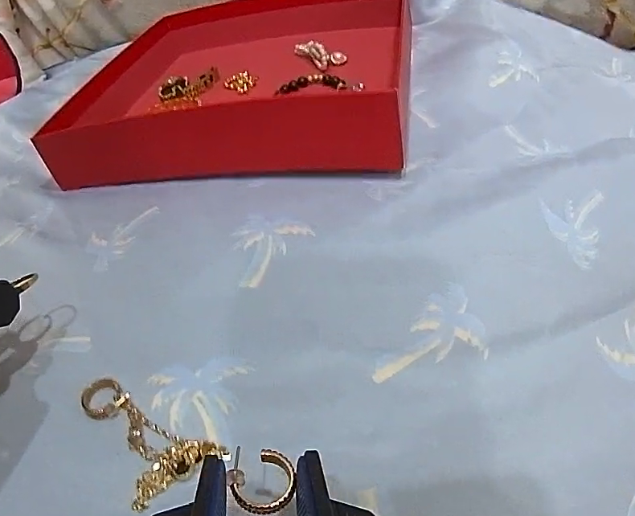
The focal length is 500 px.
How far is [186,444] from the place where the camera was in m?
0.158

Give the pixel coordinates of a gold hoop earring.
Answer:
[262,480]

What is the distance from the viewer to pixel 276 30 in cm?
45.4

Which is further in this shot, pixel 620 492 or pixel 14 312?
pixel 14 312

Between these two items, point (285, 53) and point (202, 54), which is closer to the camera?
point (285, 53)

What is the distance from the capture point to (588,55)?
1.106 feet

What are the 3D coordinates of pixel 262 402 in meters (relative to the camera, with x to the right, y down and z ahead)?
(-0.019, 0.051, 0.170)

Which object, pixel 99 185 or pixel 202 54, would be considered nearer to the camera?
pixel 99 185

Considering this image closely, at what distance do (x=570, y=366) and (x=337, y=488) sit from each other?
3.86 inches

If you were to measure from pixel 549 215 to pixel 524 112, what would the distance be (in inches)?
4.33

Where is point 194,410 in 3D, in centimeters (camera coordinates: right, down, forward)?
(-4.4, 5.4, 16.9)

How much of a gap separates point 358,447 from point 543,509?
0.065m

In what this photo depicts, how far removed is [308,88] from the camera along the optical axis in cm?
36.6

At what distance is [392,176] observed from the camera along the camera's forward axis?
279mm

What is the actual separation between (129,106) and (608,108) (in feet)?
1.249

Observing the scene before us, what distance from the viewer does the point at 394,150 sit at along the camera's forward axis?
26.3cm

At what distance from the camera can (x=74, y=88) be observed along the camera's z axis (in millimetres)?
479

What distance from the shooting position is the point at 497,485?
0.447 feet
